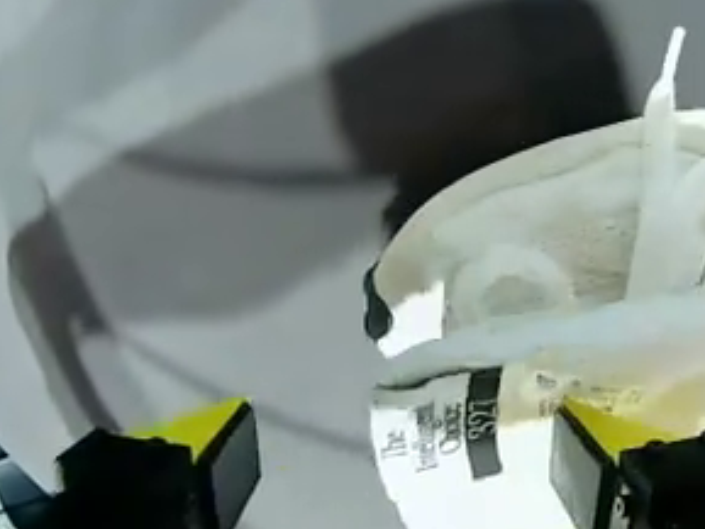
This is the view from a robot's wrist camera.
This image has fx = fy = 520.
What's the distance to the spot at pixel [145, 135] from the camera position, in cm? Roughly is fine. 28
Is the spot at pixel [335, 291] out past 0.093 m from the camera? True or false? True.
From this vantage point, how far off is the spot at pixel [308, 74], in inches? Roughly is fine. 9
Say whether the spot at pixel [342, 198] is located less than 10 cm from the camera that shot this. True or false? False.
